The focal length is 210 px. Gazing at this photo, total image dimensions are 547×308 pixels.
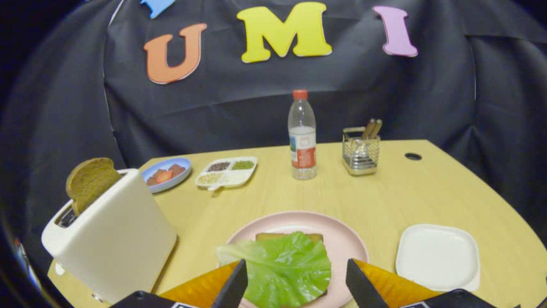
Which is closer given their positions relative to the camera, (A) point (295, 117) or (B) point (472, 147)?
(A) point (295, 117)

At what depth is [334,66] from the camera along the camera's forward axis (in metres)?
0.692

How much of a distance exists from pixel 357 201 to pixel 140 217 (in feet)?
1.245

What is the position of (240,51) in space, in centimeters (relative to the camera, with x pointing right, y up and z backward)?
(-14.4, 46.1, -70.2)

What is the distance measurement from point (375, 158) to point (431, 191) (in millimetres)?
161

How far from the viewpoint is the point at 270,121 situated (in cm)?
78.9

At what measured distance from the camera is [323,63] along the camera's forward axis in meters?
0.693

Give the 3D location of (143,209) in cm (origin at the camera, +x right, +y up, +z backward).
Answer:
(-19.5, -8.3, -24.4)

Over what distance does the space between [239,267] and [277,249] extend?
5.21 inches

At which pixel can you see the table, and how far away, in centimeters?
(335, 196), 38.8 centimeters

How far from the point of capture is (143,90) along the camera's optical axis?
28.78 inches

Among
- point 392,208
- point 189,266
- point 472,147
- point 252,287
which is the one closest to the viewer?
point 252,287

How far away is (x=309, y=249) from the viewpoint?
0.232 meters

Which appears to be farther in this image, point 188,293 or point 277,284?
point 277,284

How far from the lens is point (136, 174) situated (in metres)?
0.249

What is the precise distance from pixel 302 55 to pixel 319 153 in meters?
0.439

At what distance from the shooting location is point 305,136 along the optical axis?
431 millimetres

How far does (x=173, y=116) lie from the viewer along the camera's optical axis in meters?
0.781
